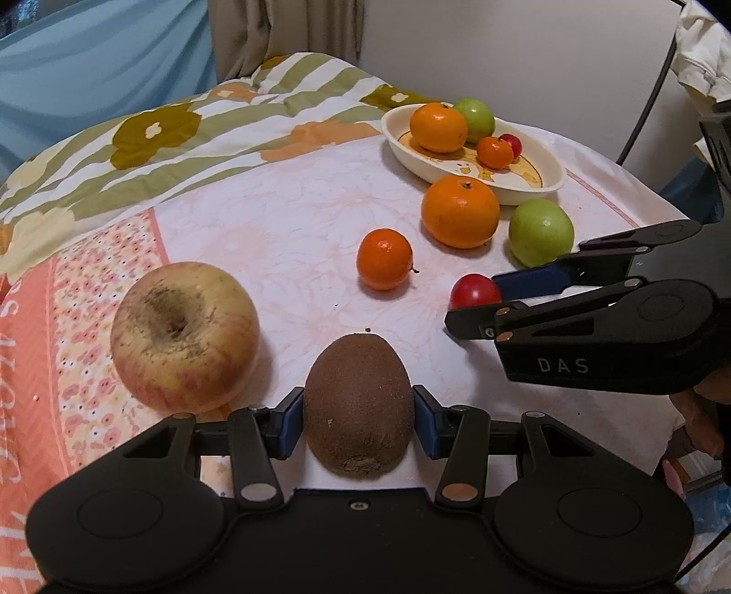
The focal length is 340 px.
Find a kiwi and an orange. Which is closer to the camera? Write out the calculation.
Kiwi: pixel (359, 399), depth ≈ 12.7 cm
Orange: pixel (460, 211), depth ≈ 21.6 cm
Compare the depths: 12.7 < 21.6
Closer to the camera: kiwi
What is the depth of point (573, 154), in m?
0.370
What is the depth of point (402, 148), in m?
0.267
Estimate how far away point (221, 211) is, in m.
0.255
